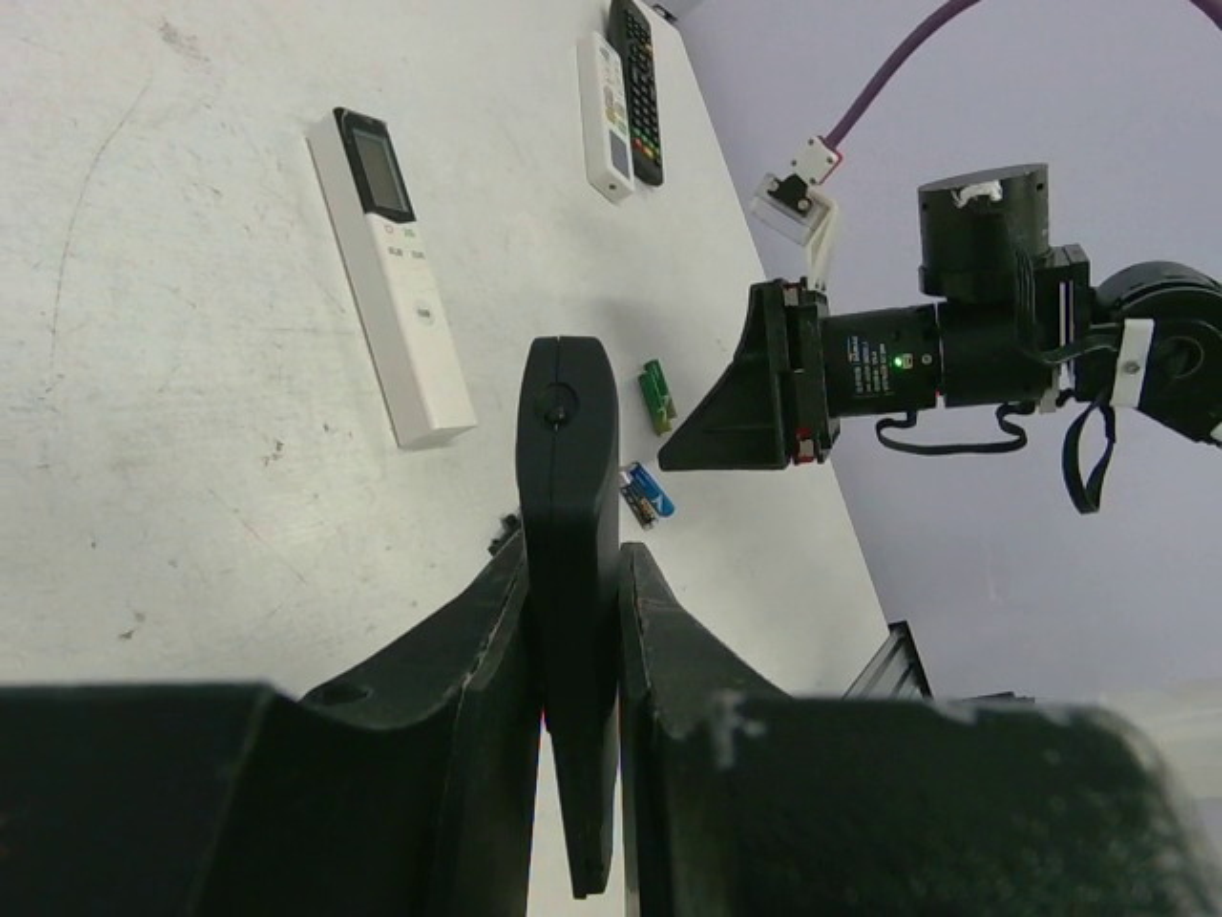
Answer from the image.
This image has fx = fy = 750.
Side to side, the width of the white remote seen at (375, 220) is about 3.4 centimeters.
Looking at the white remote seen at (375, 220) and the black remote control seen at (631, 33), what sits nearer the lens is the white remote.
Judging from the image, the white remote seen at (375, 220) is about 15.3 centimeters long.
